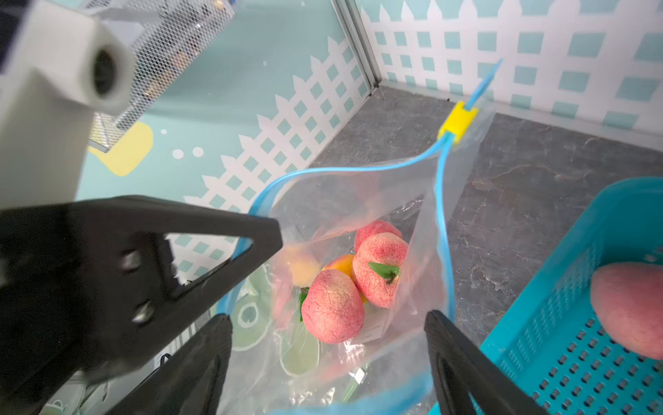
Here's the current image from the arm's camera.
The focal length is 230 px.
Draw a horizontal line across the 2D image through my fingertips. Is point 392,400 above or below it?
Below
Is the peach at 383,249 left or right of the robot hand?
Right
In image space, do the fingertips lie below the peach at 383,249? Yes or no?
Yes
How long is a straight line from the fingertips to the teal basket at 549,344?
0.293 m
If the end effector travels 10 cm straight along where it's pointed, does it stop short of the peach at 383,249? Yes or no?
Yes
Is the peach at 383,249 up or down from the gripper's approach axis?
Down
